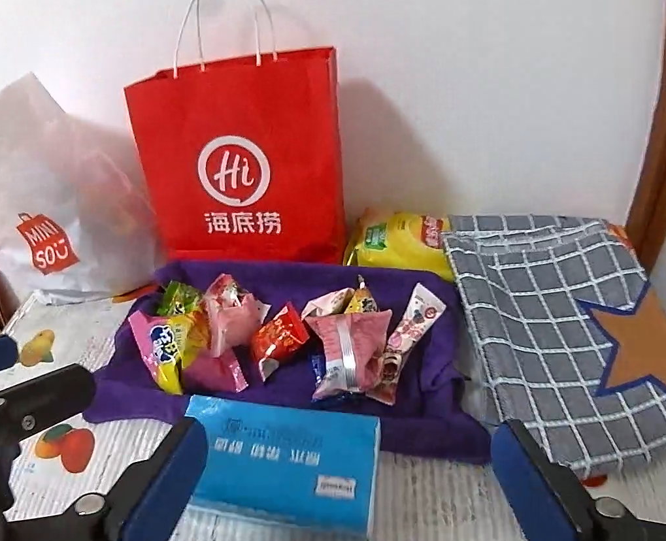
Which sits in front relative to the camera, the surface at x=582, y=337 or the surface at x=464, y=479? the surface at x=464, y=479
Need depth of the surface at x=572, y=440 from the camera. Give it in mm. 272 mm or so.
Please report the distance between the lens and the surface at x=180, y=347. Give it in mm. It's 339 mm away.
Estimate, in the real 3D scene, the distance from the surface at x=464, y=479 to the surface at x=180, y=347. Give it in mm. They're about 272 mm apart.
